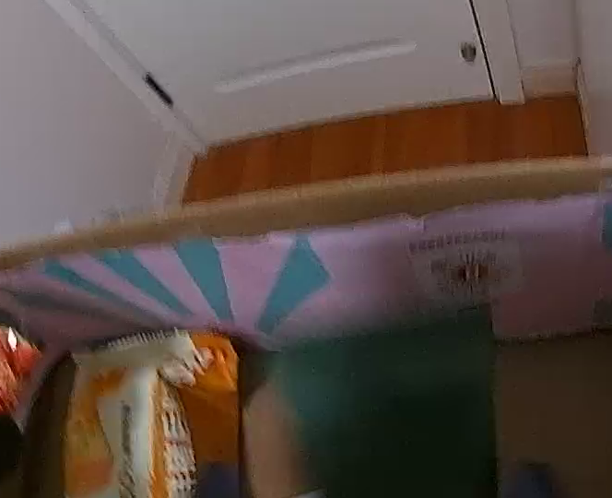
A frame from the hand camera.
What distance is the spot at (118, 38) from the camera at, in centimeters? 117 cm
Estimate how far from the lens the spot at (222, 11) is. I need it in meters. 1.10 m
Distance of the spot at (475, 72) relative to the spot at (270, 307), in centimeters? 111 cm
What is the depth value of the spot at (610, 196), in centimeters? 12 cm
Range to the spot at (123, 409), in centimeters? 20 cm
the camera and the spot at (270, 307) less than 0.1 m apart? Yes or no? no
